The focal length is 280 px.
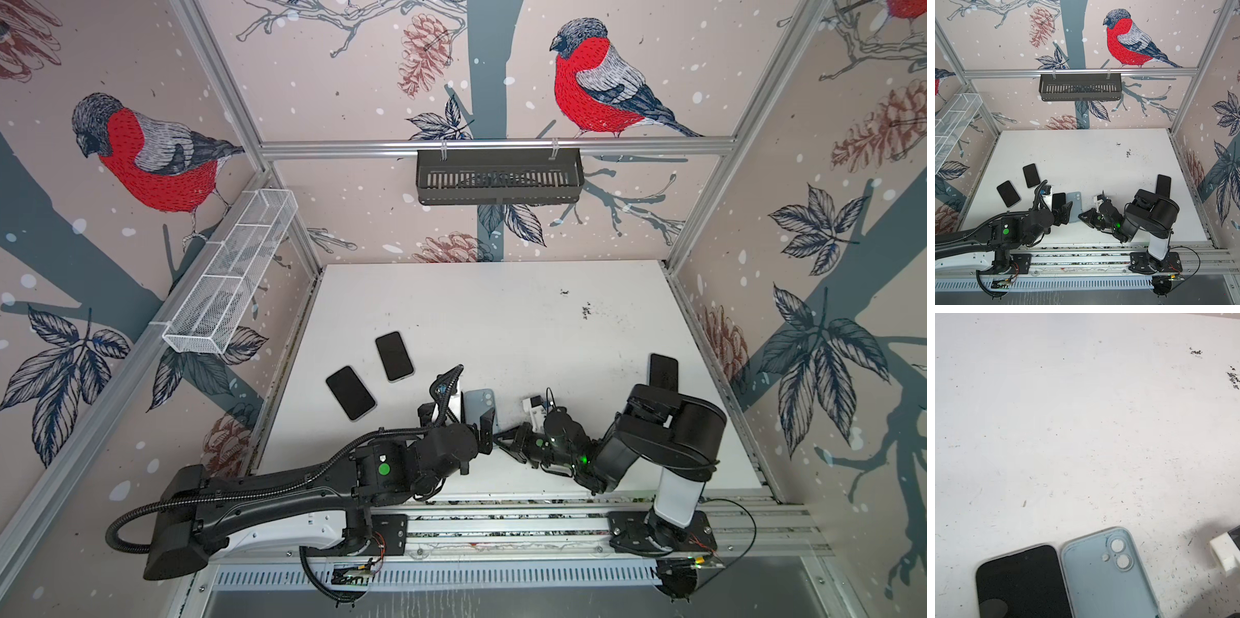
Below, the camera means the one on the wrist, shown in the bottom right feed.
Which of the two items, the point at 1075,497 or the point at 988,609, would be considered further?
the point at 1075,497

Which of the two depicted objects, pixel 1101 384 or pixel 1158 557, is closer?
pixel 1158 557

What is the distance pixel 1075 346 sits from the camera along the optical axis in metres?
0.503

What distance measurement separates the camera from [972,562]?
0.935ft

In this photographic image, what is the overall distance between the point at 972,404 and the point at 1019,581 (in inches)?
9.15

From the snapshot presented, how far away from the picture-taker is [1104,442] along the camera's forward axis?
381 mm

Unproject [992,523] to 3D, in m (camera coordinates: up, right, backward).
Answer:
(-0.056, -0.092, -0.309)

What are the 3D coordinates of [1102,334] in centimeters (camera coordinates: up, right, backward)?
(22.5, 3.4, -53.6)

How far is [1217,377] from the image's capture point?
0.499m

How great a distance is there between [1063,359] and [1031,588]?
1.113 feet

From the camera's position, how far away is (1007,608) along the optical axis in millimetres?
255

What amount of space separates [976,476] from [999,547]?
0.085 meters

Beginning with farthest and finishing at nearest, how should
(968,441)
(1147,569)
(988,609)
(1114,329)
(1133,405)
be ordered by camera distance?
(1114,329)
(1133,405)
(968,441)
(1147,569)
(988,609)

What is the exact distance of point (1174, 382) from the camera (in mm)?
473

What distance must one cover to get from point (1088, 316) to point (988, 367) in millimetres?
229

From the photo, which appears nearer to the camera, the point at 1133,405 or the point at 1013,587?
the point at 1013,587

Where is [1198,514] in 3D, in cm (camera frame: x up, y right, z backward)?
(-5.7, 13.8, -32.3)

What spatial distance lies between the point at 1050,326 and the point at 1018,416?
8.32 inches

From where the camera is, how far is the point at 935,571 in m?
0.279

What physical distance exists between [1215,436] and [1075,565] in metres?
0.279

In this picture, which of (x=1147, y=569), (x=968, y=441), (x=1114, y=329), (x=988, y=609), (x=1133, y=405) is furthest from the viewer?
(x=1114, y=329)

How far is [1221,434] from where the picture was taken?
41.1 centimetres

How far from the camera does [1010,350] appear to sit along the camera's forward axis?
47.7 centimetres
